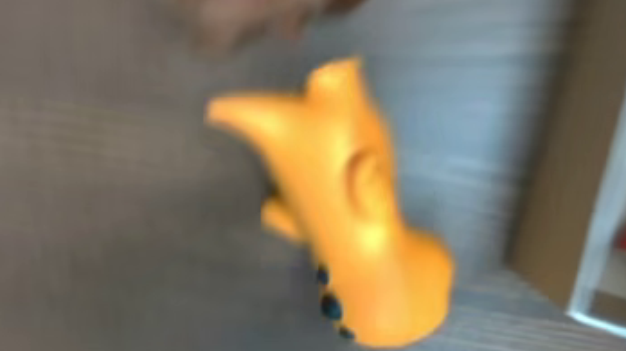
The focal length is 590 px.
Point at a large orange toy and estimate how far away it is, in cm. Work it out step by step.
Location: (313, 130)
Opposite edges: (285, 94), (403, 345)
Apparent size = √((403 − 285)² + (345 − 94)²) = 277 px
True size ≈ 12.8 cm
Distance = focal length × true size ÷ apparent size = 590 × 12.8 ÷ 277 = 27.3 cm
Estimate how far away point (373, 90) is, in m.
0.322
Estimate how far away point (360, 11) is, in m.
0.319
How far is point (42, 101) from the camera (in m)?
0.317
